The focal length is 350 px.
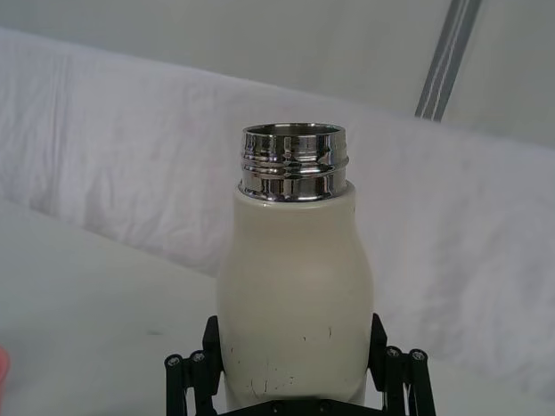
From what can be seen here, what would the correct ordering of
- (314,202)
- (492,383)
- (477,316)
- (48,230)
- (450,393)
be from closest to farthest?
(314,202)
(450,393)
(492,383)
(477,316)
(48,230)

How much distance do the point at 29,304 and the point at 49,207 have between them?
38.0 cm

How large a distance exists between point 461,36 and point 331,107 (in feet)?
1.131

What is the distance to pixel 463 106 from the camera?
0.679 m

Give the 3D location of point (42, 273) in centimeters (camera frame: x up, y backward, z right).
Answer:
(-8.9, -46.9, -31.6)

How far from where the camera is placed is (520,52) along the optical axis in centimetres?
63.8

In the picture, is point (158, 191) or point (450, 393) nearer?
point (450, 393)

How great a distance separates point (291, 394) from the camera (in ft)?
0.450

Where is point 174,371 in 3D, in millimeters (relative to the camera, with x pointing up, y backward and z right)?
(-68, -143, -43)

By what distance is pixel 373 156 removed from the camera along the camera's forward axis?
51.5 centimetres

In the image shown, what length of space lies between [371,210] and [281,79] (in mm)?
415

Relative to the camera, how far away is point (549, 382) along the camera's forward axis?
497mm

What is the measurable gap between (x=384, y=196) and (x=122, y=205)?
0.477 m

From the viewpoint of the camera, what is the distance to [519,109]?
65.3 centimetres

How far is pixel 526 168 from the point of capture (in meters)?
0.464

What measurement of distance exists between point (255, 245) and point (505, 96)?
720 mm

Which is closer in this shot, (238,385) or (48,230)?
(238,385)

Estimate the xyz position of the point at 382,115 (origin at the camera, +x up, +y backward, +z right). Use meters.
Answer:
(0.134, -0.507, 0.152)

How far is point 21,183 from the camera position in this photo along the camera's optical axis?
0.729 meters

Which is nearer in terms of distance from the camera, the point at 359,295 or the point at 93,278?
the point at 359,295

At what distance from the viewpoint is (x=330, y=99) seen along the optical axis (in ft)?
1.732

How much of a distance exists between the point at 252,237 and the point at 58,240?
0.554m

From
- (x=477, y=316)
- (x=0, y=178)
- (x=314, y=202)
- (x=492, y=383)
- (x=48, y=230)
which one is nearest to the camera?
(x=314, y=202)
